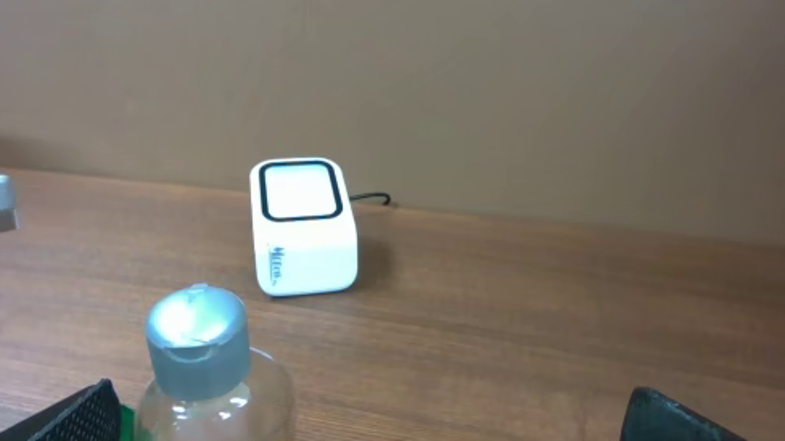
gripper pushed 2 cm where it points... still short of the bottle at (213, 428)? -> Yes.
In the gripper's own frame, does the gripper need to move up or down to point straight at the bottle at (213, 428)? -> Down.
